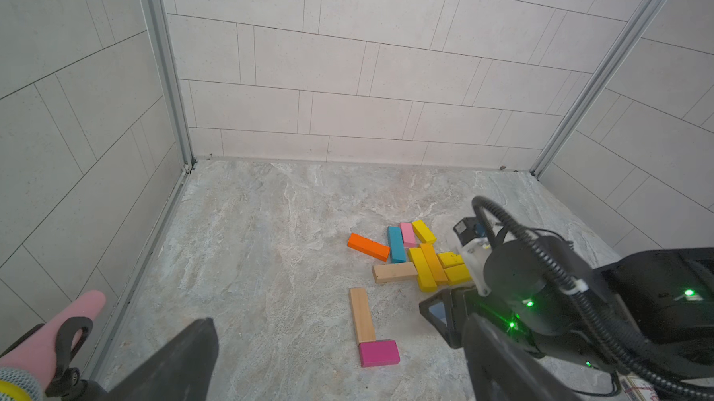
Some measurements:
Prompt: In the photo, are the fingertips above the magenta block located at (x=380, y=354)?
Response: yes

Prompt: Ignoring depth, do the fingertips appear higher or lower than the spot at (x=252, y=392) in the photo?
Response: higher

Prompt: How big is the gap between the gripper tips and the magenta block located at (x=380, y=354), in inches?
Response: 14.7 inches

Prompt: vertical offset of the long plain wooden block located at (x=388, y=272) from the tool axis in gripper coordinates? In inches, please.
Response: down by 11.7 inches

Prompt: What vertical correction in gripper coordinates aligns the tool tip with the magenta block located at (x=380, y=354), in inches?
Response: down by 12.6 inches

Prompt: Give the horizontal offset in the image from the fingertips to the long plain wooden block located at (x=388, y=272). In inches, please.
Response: right by 3.5 inches

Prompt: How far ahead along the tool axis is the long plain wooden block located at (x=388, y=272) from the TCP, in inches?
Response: 12.5 inches

